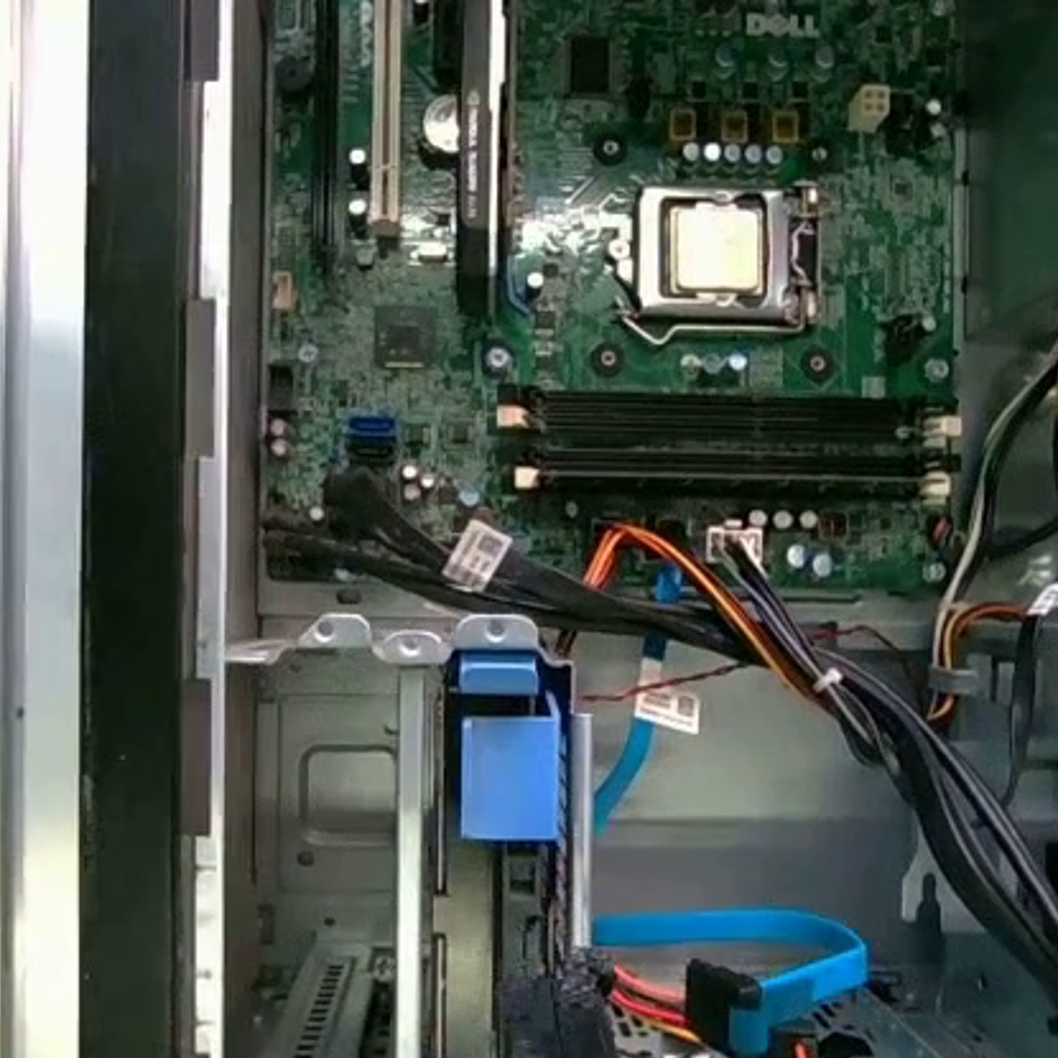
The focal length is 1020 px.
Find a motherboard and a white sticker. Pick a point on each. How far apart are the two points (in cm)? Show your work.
Motherboard: at (613, 256), depth ≈ 35.3 cm
White sticker: at (483, 546), depth ≈ 28.2 cm
Offset across the image ≈ 11.7 cm
Depth offset = 35.3 − 28.2 = 7.1 cm
Distance = √(offset across the image² + depth offset²) = √(11.7² + 7.1²) = 13.7 cm
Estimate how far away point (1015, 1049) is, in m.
0.316
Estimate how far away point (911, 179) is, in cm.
35.8
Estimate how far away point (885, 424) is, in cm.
35.0
